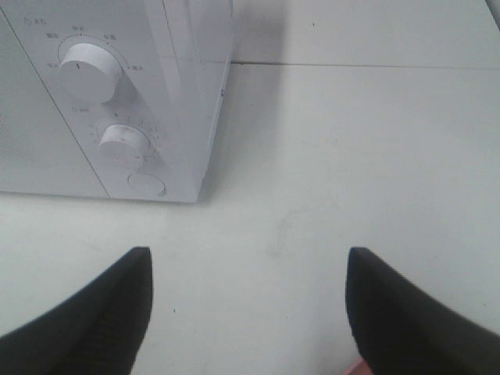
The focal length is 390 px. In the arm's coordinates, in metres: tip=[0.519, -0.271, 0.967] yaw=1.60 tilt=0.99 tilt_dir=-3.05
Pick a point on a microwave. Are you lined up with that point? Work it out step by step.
Microwave: pixel (112, 83)
Spot straight below the gripper: below the image
Error right in the image ~ -0.095 m
Error up in the image ~ 0.155 m
Image right, in the arm's axes = (cos(yaw), sin(yaw)) = (cos(1.60), sin(1.60)) = (-0.029, 1.000)
Image up, in the arm's axes = (-sin(yaw), cos(yaw)) = (-1.000, -0.029)
Move = error right * image right + error up * image up = -0.095 * (-0.029, 1.000) + 0.155 * (-1.000, -0.029) = (-0.152, -0.099) m
Target = tip + move = (0.519, -0.271) + (-0.152, -0.099) = (0.367, -0.370) m
Distance to move = sqrt((-0.152)**2 + (-0.099)**2) = 0.181 m
Lined up (within 0.02 m)? 0.181 >= 0.02, so no
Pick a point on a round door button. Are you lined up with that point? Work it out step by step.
Round door button: pixel (91, 73)
Spot straight below the gripper: below the image
Error right in the image ~ -0.104 m
Error up in the image ~ 0.156 m
Image right, in the arm's axes = (cos(yaw), sin(yaw)) = (cos(1.60), sin(1.60)) = (-0.029, 1.000)
Image up, in the arm's axes = (-sin(yaw), cos(yaw)) = (-1.000, -0.029)
Move = error right * image right + error up * image up = -0.104 * (-0.029, 1.000) + 0.156 * (-1.000, -0.029) = (-0.153, -0.109) m
Target = tip + move = (0.519, -0.271) + (-0.153, -0.109) = (0.366, -0.380) m
Distance to move = sqrt((-0.153)**2 + (-0.109)**2) = 0.188 m
Lined up (within 0.02 m)? 0.188 >= 0.02, so no
